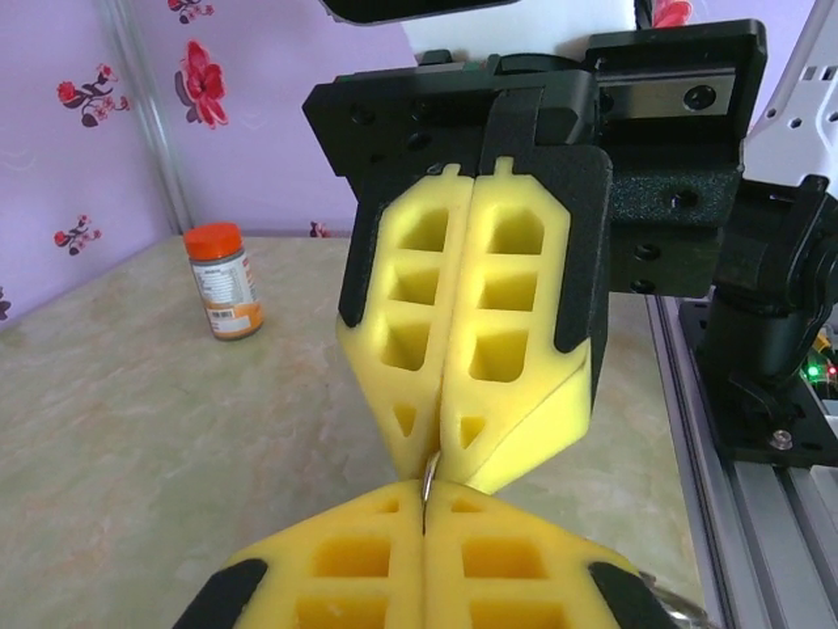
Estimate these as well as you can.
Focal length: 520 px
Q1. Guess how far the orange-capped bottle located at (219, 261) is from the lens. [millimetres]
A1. About 481 millimetres

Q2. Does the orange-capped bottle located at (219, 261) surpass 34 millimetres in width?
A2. Yes

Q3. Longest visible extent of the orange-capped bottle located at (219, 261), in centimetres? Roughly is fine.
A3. About 12 centimetres

